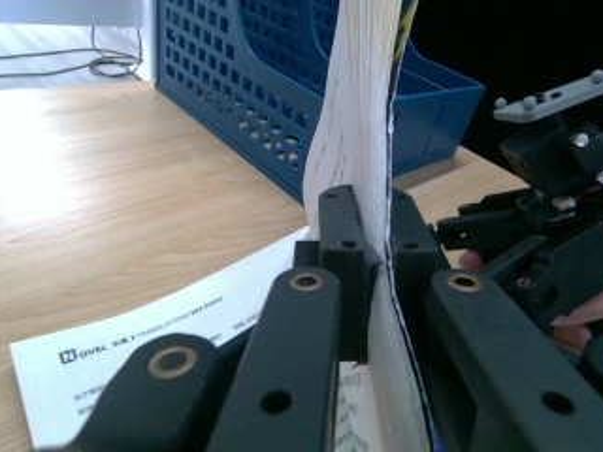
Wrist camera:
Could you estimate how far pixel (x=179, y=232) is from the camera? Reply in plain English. 11.2 inches.
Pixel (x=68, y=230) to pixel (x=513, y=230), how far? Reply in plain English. Around 10.5 inches, point to point.
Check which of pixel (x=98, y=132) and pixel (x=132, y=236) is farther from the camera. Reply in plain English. Pixel (x=98, y=132).
